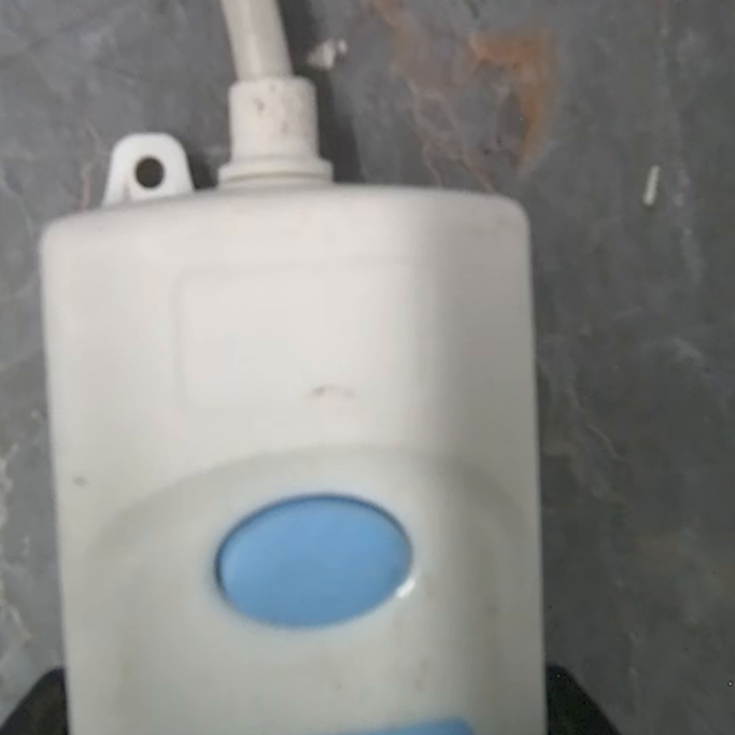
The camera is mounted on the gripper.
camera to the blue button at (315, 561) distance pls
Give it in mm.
It's roughly 70 millimeters from the lens.
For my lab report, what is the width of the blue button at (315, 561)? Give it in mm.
13 millimeters or so.
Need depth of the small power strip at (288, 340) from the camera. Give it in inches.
Estimated at 2.7 inches.
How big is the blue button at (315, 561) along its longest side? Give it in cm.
I make the blue button at (315, 561) about 1.9 centimeters.
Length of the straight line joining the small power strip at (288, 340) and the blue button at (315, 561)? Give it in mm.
It's about 20 millimeters.
